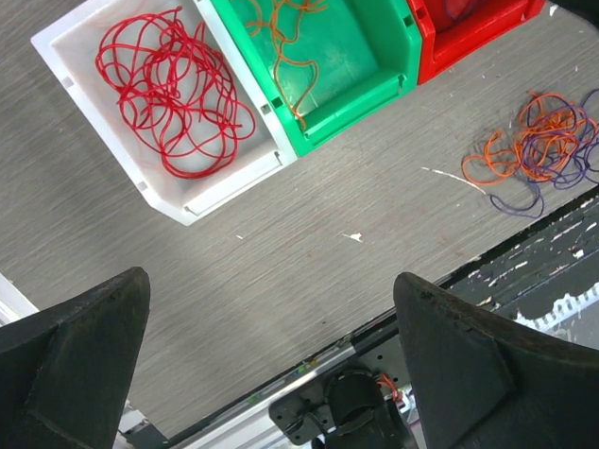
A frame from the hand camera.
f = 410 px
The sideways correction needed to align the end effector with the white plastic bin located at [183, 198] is 3.2 inches left.
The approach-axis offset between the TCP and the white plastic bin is 6.8 inches.
